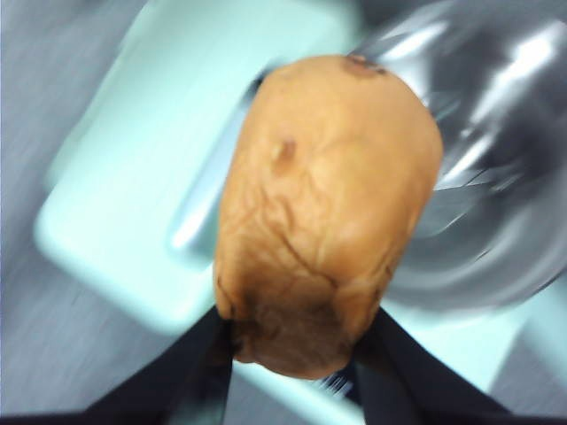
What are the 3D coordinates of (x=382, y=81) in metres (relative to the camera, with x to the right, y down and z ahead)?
(0.020, -0.029, 0.090)

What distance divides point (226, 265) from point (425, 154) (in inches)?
2.10

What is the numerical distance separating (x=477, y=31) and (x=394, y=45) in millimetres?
43

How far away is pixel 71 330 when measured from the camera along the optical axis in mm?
389

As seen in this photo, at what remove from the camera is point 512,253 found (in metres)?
0.20

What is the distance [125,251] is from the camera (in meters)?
0.29

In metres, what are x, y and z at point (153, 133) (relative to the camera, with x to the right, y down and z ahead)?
(-0.102, -0.058, 0.298)

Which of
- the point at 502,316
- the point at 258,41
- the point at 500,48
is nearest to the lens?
the point at 500,48

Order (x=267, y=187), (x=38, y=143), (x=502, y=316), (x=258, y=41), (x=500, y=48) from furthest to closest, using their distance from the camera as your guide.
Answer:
(x=38, y=143) > (x=258, y=41) > (x=502, y=316) > (x=500, y=48) > (x=267, y=187)

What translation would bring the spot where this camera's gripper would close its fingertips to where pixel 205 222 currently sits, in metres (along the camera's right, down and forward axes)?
(-0.053, -0.023, 0.122)

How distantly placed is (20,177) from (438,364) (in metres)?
0.48

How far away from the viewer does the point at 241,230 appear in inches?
3.62

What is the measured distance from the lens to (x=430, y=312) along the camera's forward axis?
19.5 cm

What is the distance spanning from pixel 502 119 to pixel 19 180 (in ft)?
1.51

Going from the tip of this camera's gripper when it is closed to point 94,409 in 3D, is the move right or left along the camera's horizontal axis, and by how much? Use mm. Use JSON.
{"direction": "left", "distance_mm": 35}

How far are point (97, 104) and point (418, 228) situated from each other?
26.4cm

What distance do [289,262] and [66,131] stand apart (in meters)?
0.43

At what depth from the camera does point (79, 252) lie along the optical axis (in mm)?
301

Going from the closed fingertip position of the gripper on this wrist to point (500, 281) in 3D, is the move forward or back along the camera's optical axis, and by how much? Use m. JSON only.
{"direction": "forward", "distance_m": 0.070}

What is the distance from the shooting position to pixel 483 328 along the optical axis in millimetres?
262

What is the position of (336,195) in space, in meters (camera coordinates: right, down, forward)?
(0.009, -0.003, 0.083)

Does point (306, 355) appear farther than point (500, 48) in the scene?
No

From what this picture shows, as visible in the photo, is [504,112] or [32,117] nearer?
[504,112]

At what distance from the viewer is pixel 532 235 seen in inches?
7.85

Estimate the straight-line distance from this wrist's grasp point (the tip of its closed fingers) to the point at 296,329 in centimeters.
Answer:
2.7

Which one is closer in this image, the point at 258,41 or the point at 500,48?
the point at 500,48

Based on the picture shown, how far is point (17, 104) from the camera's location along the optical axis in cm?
45.1
